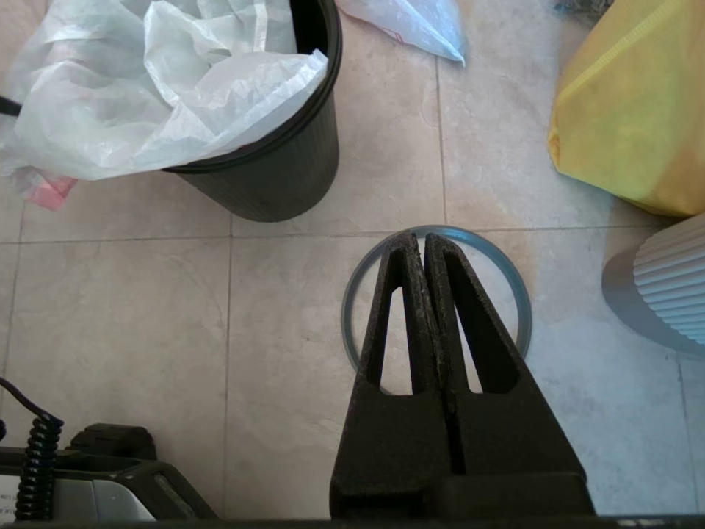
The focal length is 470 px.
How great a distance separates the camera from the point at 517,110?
0.673 m

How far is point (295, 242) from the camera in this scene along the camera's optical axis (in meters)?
0.674

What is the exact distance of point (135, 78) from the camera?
1.686 feet

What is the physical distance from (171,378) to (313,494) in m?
0.248

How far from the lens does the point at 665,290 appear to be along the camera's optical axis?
1.589 ft

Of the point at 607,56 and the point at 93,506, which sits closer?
the point at 93,506

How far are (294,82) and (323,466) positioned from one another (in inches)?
18.92

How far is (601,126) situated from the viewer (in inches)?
21.73

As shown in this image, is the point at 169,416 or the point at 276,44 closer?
the point at 276,44

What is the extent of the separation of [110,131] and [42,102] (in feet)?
0.199

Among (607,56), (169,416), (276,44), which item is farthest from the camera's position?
(169,416)

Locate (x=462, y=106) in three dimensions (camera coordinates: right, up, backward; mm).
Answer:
(163, 234, -681)

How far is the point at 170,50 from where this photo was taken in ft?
1.457

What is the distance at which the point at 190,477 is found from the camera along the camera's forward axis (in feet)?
2.054

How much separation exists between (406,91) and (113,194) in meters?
0.460

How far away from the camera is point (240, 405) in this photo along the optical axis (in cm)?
63.9

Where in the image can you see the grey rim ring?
(517,294)

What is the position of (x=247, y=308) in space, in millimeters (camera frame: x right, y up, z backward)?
(-147, -61, -662)
